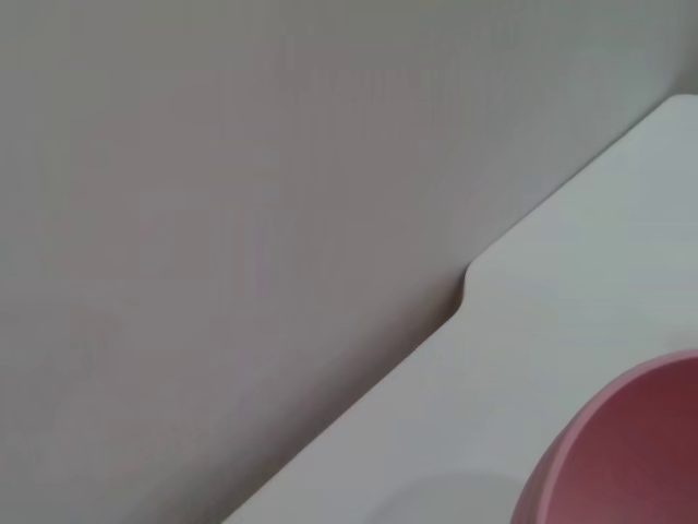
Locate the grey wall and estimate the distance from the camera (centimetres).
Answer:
218,198, 27.7 cm
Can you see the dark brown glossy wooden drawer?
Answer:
no
